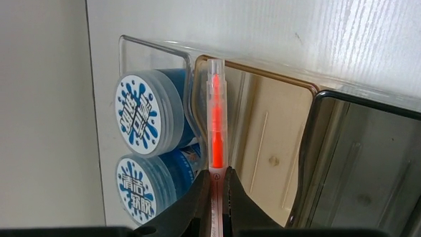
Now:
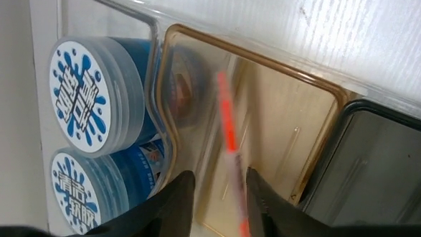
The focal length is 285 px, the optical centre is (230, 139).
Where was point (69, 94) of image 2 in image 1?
[130, 113]
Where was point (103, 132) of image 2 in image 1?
[156, 137]
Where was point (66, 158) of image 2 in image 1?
[128, 162]
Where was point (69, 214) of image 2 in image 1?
[131, 207]
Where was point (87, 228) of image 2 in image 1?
[145, 215]
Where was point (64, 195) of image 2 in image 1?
[126, 192]
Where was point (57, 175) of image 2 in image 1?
[121, 177]
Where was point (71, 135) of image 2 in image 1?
[132, 143]
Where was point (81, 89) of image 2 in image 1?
[139, 108]
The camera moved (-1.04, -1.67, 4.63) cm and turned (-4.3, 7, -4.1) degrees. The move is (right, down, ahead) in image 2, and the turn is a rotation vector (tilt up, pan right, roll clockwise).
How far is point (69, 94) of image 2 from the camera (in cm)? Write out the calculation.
In image 1: (130, 113)
Lens distortion: small
With the camera's turn undone = (130, 113) rotated by (4.3, -7, 4.1) degrees = (91, 80)
Disparity in x = 91 - 69 = 22 px
Pixels from centre = 91 - 230 = -139 px
Depth = (focal length * move right - pixels from centre * move ahead) / disparity = (285 * (-1.04) - (-139) * 4.63) / 22 = (-296.4 - (-643.57)) / 22 = 347.17 / 22 = 15.8 cm
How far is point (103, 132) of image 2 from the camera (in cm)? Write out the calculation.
In image 1: (156, 137)
Lens distortion: small
With the camera's turn undone = (156, 137) rotated by (4.3, -7, 4.1) degrees = (118, 108)
Disparity in y = 108 - 132 = -24 px
Pixels from centre = 108 - 139 = -31 px
Depth = (focal length * move down - pixels from centre * move ahead) / disparity = (285 * (-1.67) - (-31) * 4.63) / (-24) = (-475.95 - (-143.53)) / (-24) = -332.42 / (-24) = 13.9 cm
